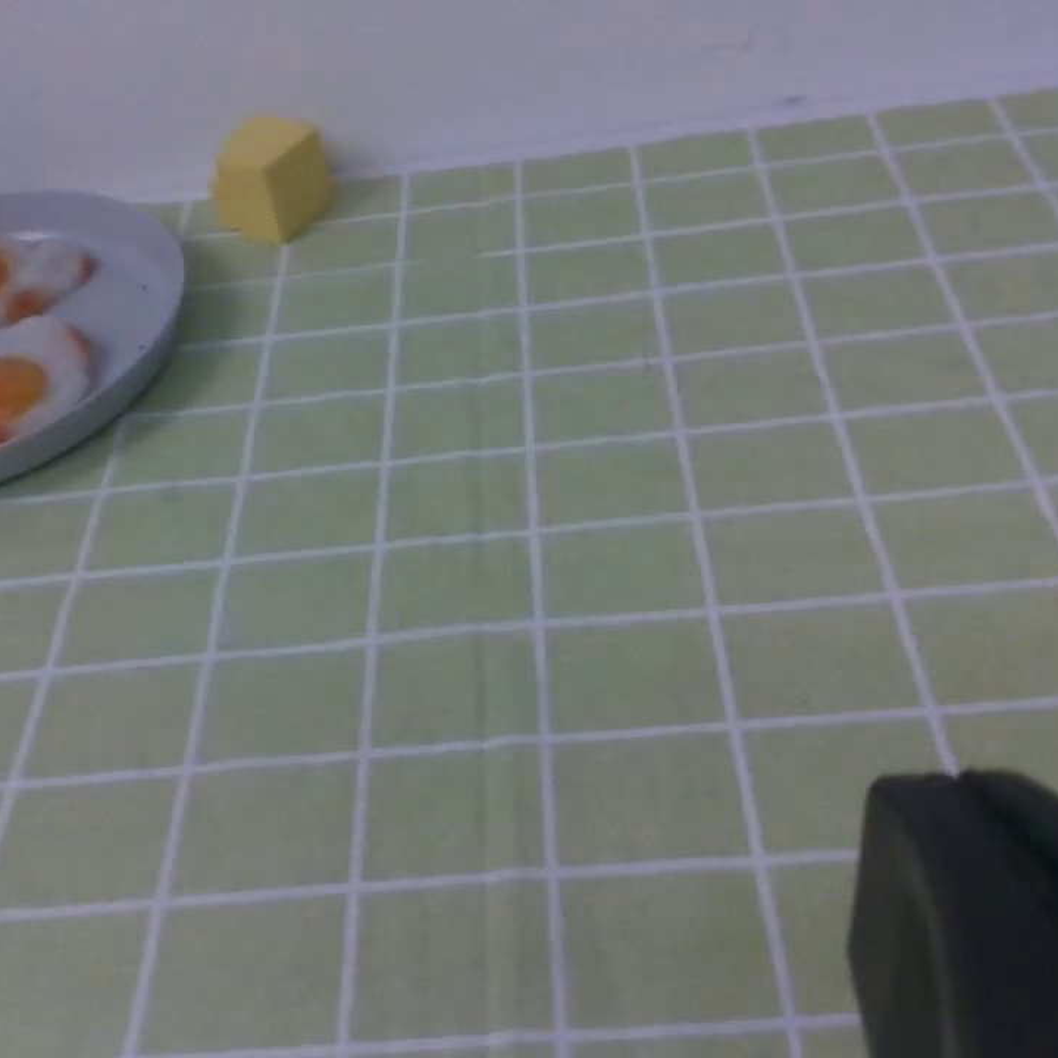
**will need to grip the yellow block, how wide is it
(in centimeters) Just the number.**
4.9

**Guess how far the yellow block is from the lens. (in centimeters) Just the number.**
52.6

